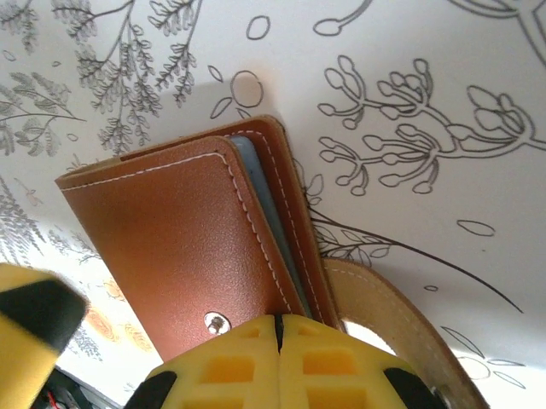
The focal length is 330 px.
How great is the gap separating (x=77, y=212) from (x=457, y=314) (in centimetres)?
11.9

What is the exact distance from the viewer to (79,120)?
0.121m

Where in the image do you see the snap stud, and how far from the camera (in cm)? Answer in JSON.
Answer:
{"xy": [216, 322], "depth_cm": 10.3}

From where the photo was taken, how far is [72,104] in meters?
0.118

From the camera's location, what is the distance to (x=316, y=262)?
8.9 centimetres

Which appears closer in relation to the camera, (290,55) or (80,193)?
(290,55)

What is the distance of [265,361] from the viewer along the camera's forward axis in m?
0.066

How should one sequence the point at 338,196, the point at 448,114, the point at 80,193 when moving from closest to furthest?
1. the point at 448,114
2. the point at 338,196
3. the point at 80,193

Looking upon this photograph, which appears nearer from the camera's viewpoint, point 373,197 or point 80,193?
point 373,197

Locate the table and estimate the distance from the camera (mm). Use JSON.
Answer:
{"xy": [409, 84], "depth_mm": 62}

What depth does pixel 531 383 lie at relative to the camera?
0.255 ft

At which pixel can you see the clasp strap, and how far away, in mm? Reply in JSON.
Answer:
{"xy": [384, 315], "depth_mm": 86}

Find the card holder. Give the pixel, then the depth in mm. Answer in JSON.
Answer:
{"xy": [171, 230], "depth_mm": 93}

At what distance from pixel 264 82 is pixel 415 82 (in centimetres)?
3.3

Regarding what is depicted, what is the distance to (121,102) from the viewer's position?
0.105 metres

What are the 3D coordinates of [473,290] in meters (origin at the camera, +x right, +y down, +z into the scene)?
(0.045, 0.020, 0.074)

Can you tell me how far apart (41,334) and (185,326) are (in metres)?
0.044

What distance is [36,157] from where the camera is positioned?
5.99 inches

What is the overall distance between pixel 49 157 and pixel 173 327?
0.313ft

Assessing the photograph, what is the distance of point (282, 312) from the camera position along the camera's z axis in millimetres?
89

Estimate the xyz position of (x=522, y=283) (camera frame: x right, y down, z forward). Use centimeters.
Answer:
(5.1, 1.6, 6.8)
